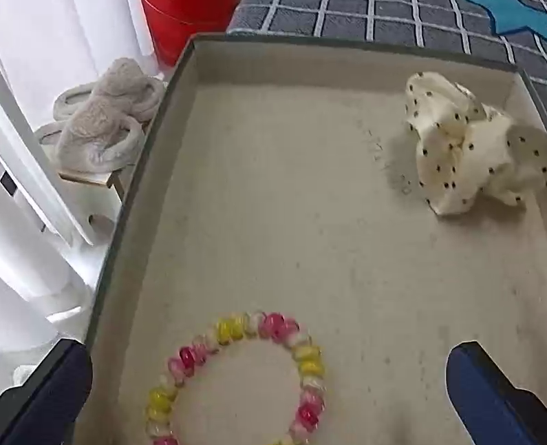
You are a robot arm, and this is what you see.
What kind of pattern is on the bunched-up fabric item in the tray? It has small dark dots scattered over a pale cream background.
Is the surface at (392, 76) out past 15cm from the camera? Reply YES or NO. YES
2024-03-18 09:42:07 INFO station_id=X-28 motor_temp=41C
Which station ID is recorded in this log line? X-28
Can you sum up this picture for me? A gripper's two dark fingertips hover over a beige tray containing a colourful beaded loop and a dotted cream fabric piece.
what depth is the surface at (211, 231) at 19.8cm
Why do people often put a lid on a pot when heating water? A lid traps heat and steam, so the water boils faster.
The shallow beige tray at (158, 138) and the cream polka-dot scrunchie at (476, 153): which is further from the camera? the shallow beige tray
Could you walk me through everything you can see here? A shallow beige tray holds a ring of pink, yellow and pale beads near the front and a bunched cream fabric piece with dark dots toward the back right. Two dark rounded gripper tips reach in from the lower left and right edges. Outside the tray there are fluffy slippers on a small stand, something red, white curtain-like fabric and a dark grey cloth with pale grid lines.
